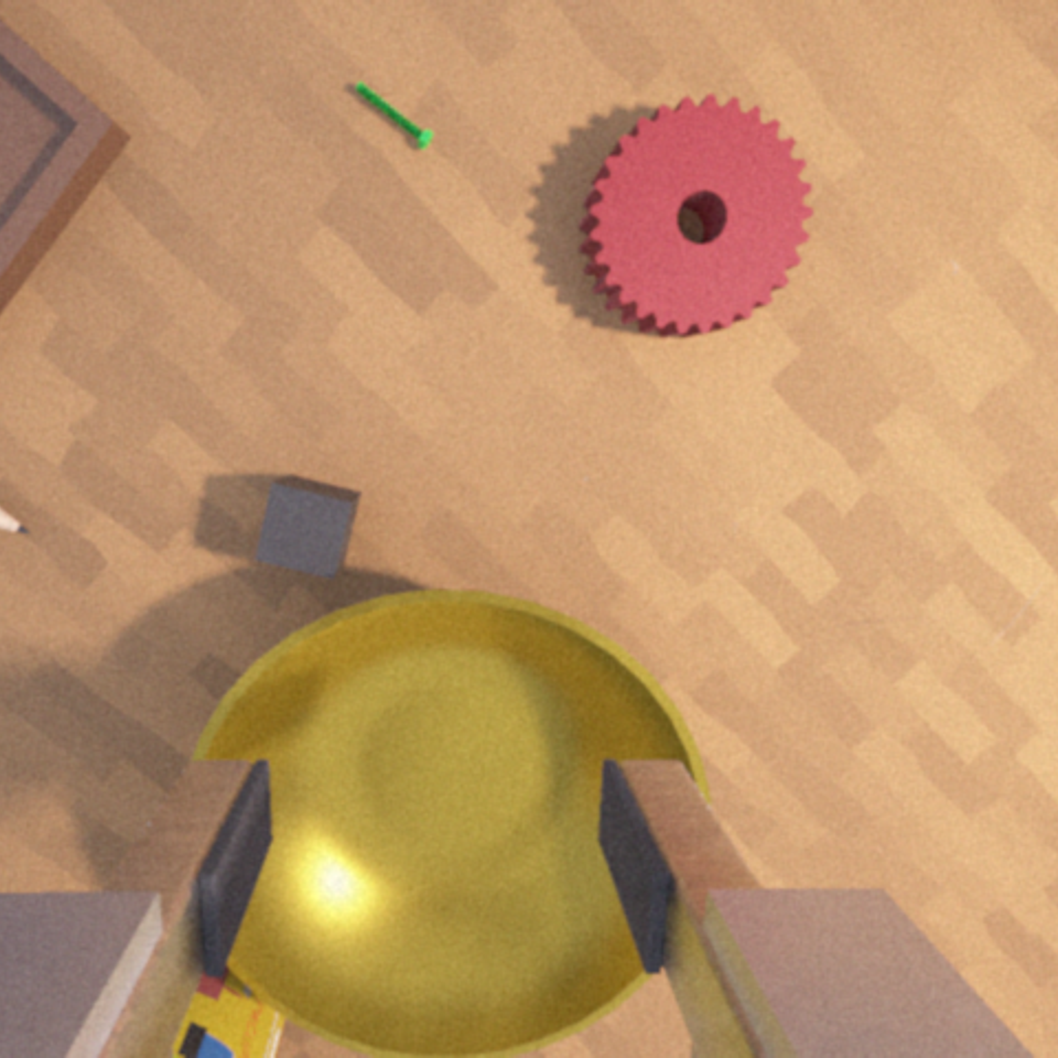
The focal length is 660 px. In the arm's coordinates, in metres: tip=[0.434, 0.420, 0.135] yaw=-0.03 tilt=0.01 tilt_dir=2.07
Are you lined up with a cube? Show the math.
Cube: at (307, 525)
Going straight down, the gripper lands at: (439, 647)
Offset right in the picture: about -0.037 m
Offset up in the picture: about 0.040 m
Picture right, in the arm's axes = (cos(yaw), sin(yaw)) = (cos(-0.03), sin(-0.03)) = (1.000, -0.030)
Picture up, in the arm's axes = (-sin(yaw), cos(yaw)) = (0.030, 1.000)
Move = offset right * picture right + offset up * picture up = -0.037 * (1.000, -0.030) + 0.040 * (0.030, 1.000) = (-0.036, 0.041) m
New position = tip + move = (0.434, 0.420) + (-0.036, 0.041) = (0.398, 0.461) m
Distance to move = sqrt((-0.036)^2 + 0.041^2) = 0.055 m
Lined up (within 0.02 m)? 0.055 >= 0.02, so no
